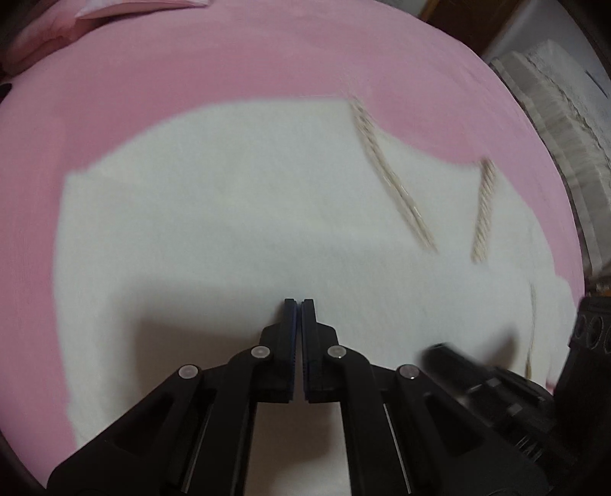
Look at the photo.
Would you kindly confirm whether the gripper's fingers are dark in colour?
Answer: Yes, they are black.
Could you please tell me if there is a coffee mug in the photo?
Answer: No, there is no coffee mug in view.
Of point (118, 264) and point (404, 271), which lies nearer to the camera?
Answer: Point (118, 264)
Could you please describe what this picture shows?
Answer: A black robotic gripper is positioned over a white piece of fabric with cord-like strings, which is lying on a soft pink surface.
